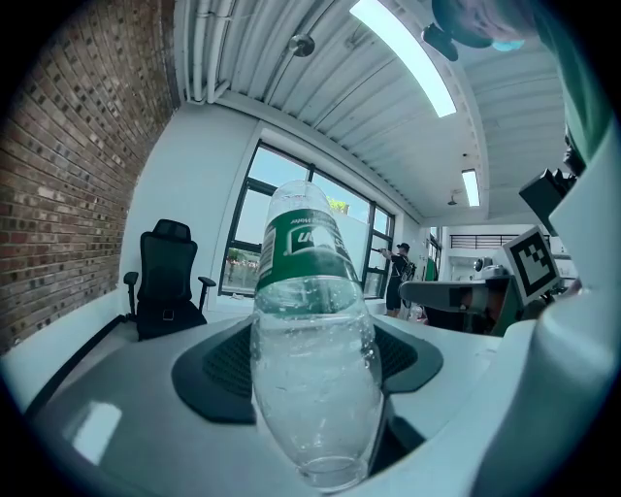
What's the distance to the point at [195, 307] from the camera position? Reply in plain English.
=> Looking through the camera, the point at [195, 307] is about 1.018 meters away.
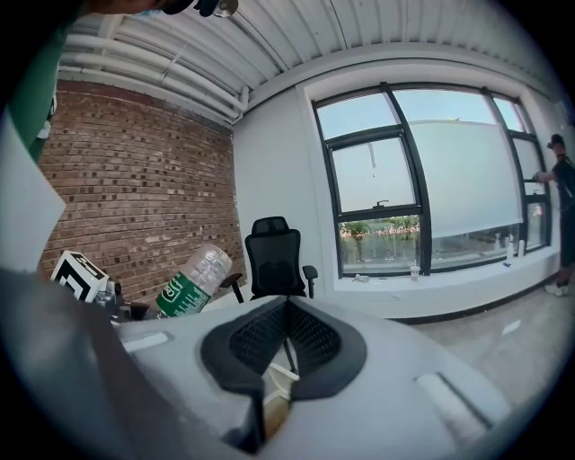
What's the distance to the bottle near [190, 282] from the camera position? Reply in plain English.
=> Looking through the camera, the bottle near [190, 282] is about 0.149 meters away.
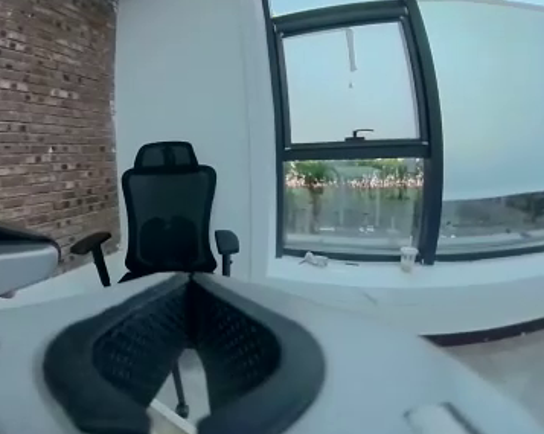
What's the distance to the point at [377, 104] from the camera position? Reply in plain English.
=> Looking through the camera, the point at [377, 104] is about 1.273 meters away.
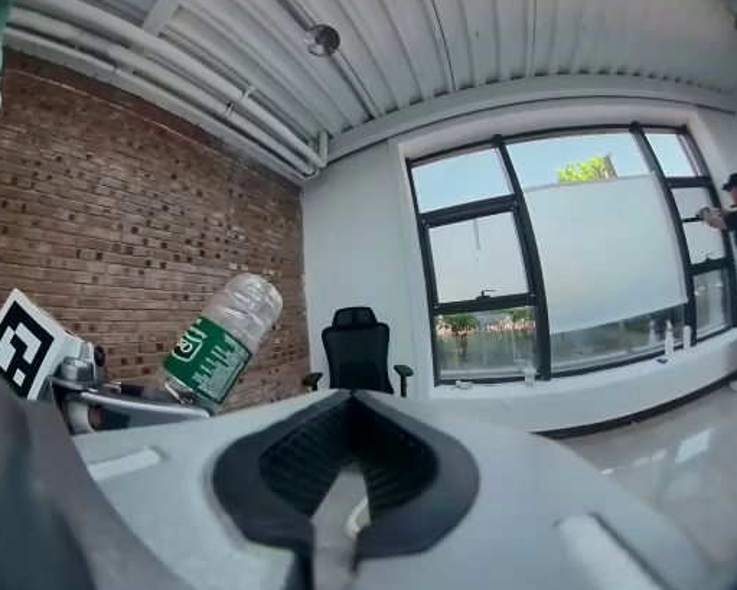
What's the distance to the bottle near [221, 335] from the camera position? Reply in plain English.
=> Looking through the camera, the bottle near [221, 335] is about 0.150 meters away.
